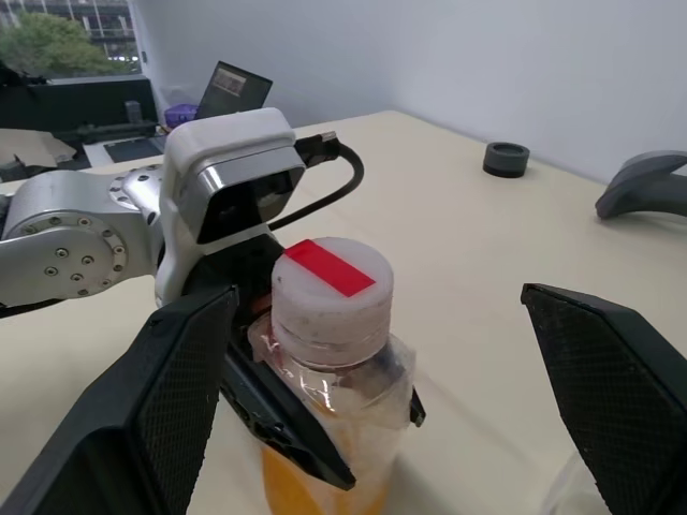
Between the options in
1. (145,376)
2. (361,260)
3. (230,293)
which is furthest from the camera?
(361,260)

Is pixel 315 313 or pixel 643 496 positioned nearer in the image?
pixel 643 496

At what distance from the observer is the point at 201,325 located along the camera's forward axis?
78mm

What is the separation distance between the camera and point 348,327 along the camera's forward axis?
0.123 metres

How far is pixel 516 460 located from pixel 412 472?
0.069 m

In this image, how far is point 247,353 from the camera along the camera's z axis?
5.84 inches

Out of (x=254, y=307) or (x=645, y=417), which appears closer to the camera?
(x=645, y=417)

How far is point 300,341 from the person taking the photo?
0.129 meters

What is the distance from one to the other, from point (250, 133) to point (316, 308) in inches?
2.81

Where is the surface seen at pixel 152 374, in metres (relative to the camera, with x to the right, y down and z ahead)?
(-0.027, 0.017, 0.062)

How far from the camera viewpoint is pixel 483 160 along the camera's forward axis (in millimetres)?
712

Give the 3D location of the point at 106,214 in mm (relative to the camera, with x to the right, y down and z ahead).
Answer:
(-117, -22, 214)

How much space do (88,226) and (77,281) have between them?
3.4cm

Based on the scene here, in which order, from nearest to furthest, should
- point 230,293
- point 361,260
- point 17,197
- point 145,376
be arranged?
point 145,376, point 230,293, point 361,260, point 17,197

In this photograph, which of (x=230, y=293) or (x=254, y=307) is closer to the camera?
(x=230, y=293)

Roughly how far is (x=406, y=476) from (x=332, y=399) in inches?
5.91

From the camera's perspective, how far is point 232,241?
188 millimetres

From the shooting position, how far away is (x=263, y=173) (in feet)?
0.489

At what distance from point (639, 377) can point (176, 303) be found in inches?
3.20

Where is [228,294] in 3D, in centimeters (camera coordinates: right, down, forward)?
(-2.4, 0.9, 9.6)

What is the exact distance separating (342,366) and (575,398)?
68 millimetres

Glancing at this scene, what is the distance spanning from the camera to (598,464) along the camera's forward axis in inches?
2.89

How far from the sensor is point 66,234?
0.208 m
